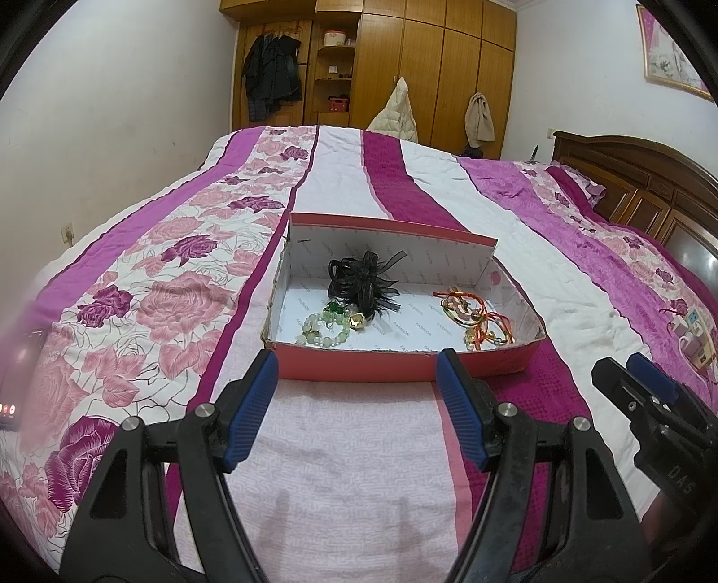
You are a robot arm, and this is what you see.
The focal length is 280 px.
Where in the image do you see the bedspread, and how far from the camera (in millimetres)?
350,471, 162 millimeters

